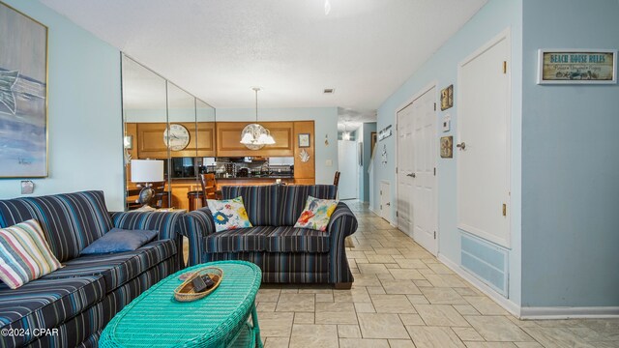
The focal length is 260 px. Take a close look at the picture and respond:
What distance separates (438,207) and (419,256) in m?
0.67

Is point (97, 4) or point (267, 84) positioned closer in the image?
point (97, 4)

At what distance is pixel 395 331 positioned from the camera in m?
1.80

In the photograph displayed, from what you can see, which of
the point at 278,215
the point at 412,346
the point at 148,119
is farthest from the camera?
the point at 148,119

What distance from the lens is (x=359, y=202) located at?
27.7 feet

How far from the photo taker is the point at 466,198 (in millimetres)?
2543

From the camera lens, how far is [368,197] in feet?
27.3

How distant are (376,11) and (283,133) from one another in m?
3.78

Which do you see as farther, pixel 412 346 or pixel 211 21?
pixel 211 21

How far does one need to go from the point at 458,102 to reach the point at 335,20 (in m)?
1.47

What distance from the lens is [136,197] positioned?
10.5ft

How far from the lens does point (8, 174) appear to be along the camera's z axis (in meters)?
1.92

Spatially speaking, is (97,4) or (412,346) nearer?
(412,346)

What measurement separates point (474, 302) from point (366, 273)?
39.0 inches

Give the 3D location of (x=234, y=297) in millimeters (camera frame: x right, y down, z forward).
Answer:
(-374, 615, 1305)

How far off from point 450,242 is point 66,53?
423 centimetres

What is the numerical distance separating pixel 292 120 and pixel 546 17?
14.8ft

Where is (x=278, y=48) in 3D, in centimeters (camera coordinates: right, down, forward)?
(-36, -145, 303)

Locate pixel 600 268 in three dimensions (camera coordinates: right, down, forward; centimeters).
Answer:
(211, 69, 190)

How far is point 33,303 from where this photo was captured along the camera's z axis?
1.24 m

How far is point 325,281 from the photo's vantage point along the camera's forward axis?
2.41 metres

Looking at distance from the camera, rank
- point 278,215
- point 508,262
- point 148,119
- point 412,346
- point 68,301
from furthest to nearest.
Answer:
1. point 148,119
2. point 278,215
3. point 508,262
4. point 412,346
5. point 68,301

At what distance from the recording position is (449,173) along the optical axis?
2.87 m
